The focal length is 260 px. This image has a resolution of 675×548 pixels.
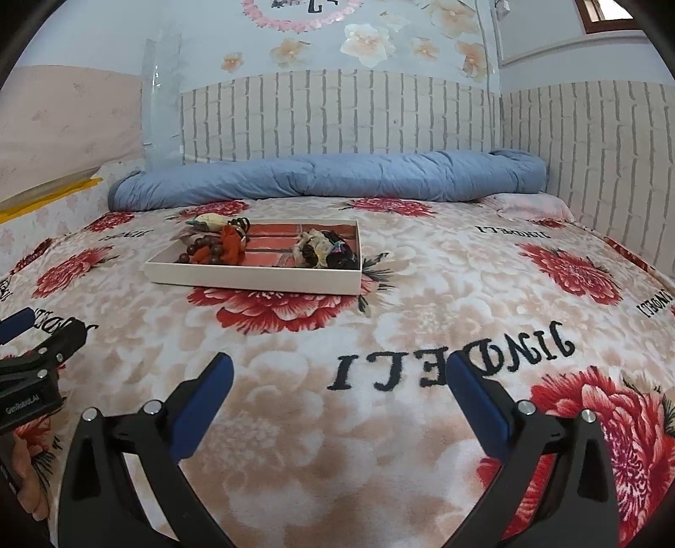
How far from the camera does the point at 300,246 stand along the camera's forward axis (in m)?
0.407

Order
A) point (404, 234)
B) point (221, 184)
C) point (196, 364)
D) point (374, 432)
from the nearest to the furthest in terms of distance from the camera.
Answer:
point (374, 432) < point (196, 364) < point (404, 234) < point (221, 184)

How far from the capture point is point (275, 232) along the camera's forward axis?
537 millimetres

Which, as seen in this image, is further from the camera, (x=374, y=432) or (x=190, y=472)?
(x=374, y=432)

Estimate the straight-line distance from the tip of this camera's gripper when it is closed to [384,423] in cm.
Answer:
8.4

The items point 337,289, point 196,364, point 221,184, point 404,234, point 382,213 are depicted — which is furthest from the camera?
point 221,184

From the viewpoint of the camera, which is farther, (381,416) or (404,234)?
(404,234)

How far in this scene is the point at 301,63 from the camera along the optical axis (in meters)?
0.996

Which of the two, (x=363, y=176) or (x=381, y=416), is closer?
(x=381, y=416)

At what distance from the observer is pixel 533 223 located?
2.350ft

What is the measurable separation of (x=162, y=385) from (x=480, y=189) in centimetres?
105.8

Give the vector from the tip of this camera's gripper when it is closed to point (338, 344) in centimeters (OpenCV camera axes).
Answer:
(-0.1, 3.0, 12.1)

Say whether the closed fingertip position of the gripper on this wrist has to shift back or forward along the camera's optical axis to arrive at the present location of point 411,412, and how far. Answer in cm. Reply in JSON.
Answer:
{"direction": "forward", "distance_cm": 4.3}

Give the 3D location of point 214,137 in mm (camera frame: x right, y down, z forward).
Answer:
(-680, -761, 1157)

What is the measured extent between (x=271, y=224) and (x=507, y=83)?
152.7cm

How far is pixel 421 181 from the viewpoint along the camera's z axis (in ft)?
2.844

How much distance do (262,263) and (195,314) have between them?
0.150 m

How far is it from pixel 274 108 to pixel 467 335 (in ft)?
4.432

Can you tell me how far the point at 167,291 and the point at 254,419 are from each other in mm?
264

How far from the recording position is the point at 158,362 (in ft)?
0.669

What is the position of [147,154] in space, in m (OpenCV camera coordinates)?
(-1.125, -0.717, 1.088)

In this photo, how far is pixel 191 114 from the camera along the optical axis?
1076 millimetres

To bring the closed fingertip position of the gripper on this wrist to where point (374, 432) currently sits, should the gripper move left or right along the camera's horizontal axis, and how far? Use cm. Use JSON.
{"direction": "right", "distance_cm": 2.4}

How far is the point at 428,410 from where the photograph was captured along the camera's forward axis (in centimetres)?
17.2

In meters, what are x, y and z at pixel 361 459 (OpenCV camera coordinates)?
(0.015, 0.117, 0.136)

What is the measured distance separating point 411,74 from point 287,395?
1.489 metres

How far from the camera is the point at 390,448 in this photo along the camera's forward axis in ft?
0.470
